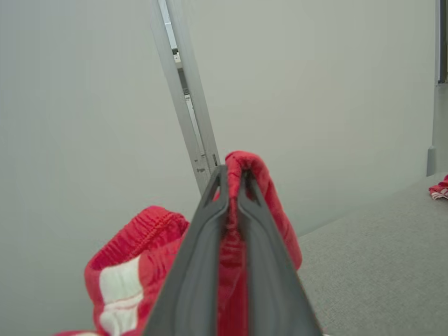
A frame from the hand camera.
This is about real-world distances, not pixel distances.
Q: distance between pixel (252, 125) and pixel (421, 204)?
I get 42.4 cm.
what's the real distance pixel (378, 42) to pixel (328, 26)
Close to 22.0 cm.
Which is at a greater distance from the camera, pixel (421, 204) or pixel (328, 26)?
Pixel (328, 26) is the more distant one.
Which one's nearer, pixel (378, 42) or pixel (123, 210)?
Pretty sure it's pixel (123, 210).
Need depth of pixel (97, 113) from the camera.
The depth is 51.3 cm.
